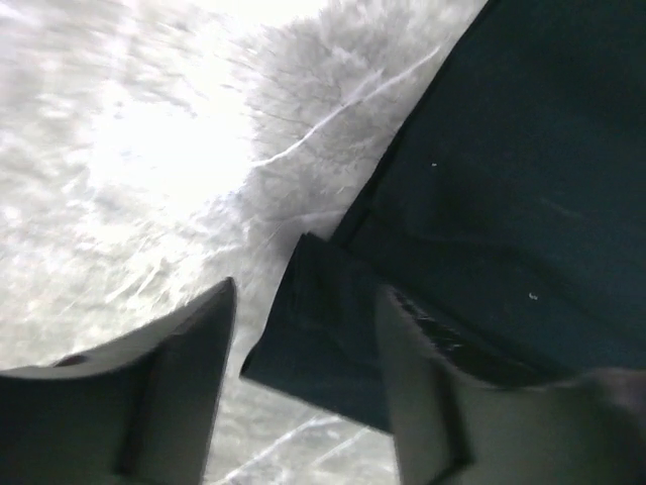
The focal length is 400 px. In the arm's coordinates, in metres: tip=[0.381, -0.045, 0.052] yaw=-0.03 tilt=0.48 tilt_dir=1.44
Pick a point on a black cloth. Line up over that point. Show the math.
Black cloth: at (499, 211)
Spot straight below the gripper: (305, 255)
Error right in the image ≈ 0.084 m
Error up in the image ≈ 0.022 m
Image right, in the arm's axes = (cos(yaw), sin(yaw)) = (cos(-0.03), sin(-0.03)) = (1.000, -0.030)
Image up, in the arm's axes = (-sin(yaw), cos(yaw)) = (0.030, 1.000)
Move = error right * image right + error up * image up = 0.084 * (1.000, -0.030) + 0.022 * (0.030, 1.000) = (0.085, 0.019) m
New position = tip + move = (0.381, -0.045) + (0.085, 0.019) = (0.466, -0.026) m
Distance to move = sqrt(0.085^2 + 0.019^2) = 0.087 m
Lined up before moving (within 0.02 m)? 0.087 >= 0.02, so no
